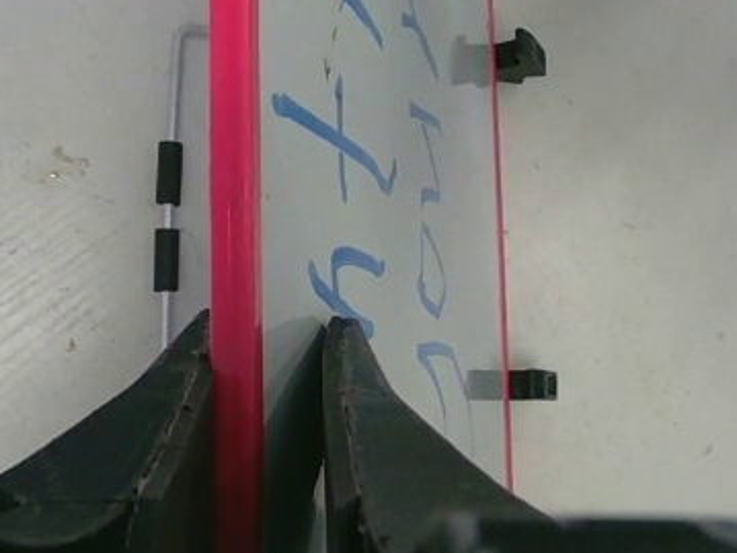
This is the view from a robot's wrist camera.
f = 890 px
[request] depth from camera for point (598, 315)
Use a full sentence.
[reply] From where the picture was taken, point (598, 315) is about 441 mm away.
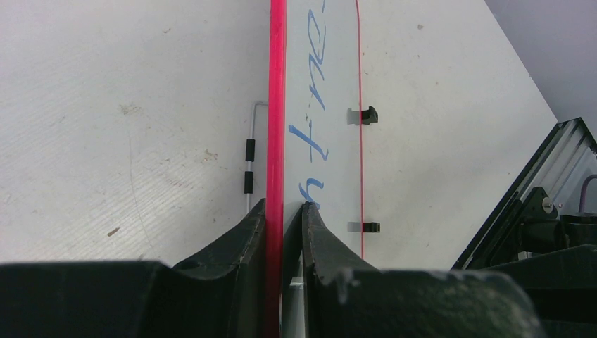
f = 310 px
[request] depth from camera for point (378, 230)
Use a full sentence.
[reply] From where the picture was taken, point (378, 230) is about 353 mm away.
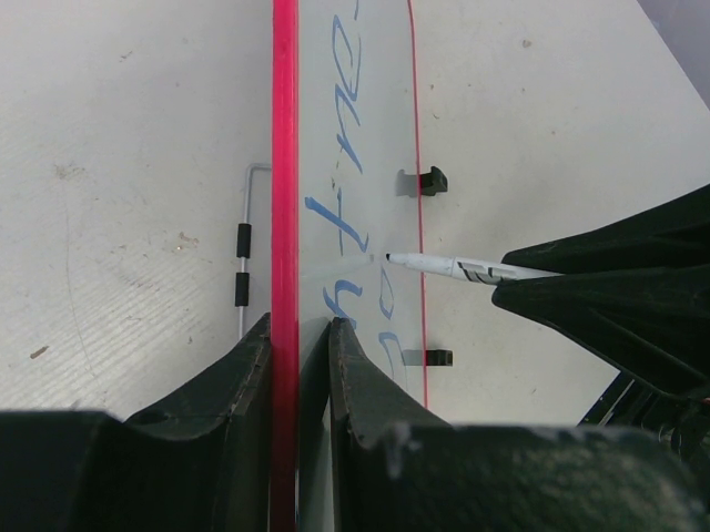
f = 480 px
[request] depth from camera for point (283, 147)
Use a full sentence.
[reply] From where the picture was taken, point (283, 147) is about 124 mm away.
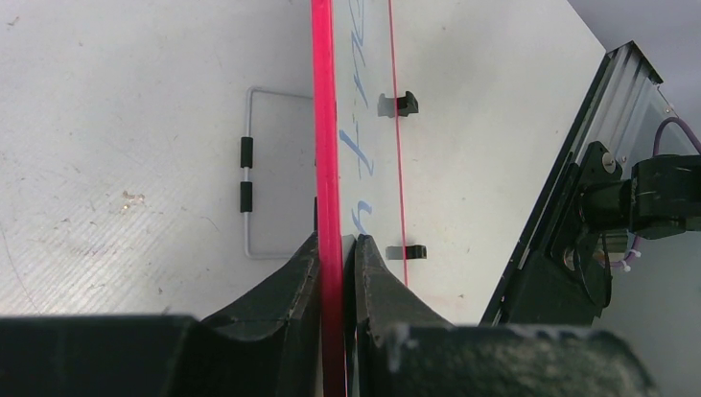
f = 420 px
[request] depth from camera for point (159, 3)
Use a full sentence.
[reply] From where the picture was taken, point (159, 3) is about 349 mm away.
